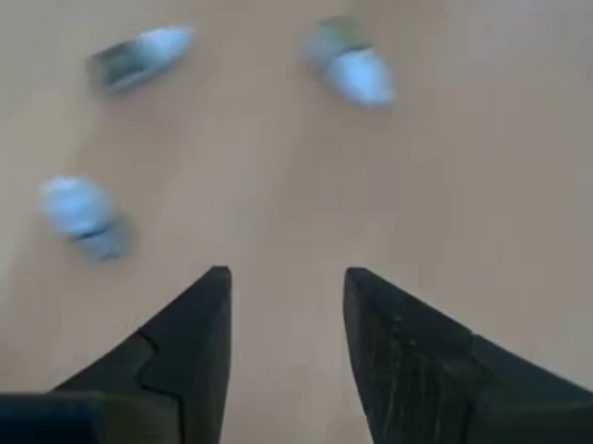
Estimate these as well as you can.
> What depth would a depth sensor at the camera report for the spot at pixel (456, 43) in centimeters?
25.5
> Measure the spot at pixel (11, 191) to the spot at pixel (473, 142), straight line. Report lengths in centimeters.
20.4
> The spot at pixel (294, 411) — depth in centimeters?
18.1
> What's the distance from my viewpoint to the spot at pixel (551, 32) in centimeters?
26.0
> From the camera, how far is the spot at pixel (473, 142) in centimeters?
23.2
